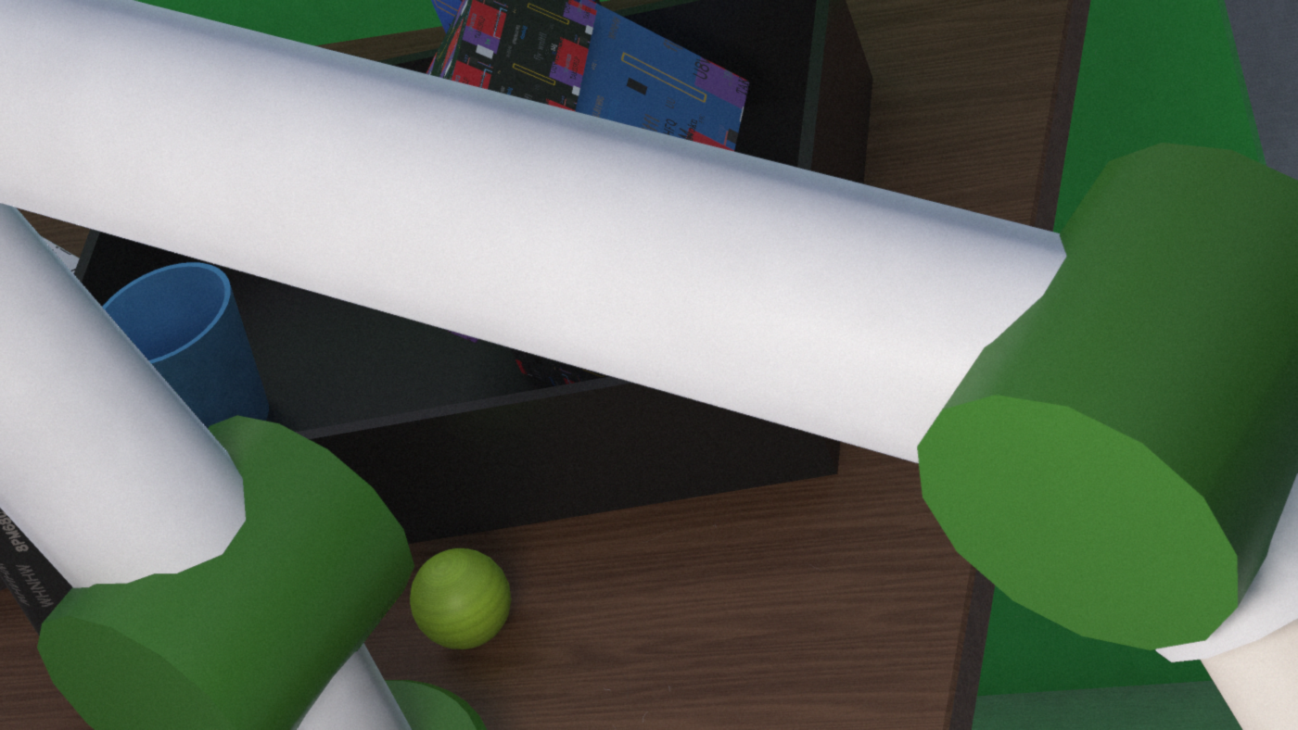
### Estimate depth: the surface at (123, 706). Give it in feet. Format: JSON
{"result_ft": 4.1}

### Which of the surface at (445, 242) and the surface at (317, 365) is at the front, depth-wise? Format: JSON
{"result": "surface at (445, 242)"}

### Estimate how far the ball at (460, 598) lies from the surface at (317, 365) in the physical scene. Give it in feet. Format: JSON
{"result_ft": 0.9}

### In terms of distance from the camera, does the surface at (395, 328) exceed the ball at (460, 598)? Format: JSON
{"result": true}

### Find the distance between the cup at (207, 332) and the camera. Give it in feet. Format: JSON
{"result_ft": 5.1}

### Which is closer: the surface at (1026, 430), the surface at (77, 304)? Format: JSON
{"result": "surface at (1026, 430)"}

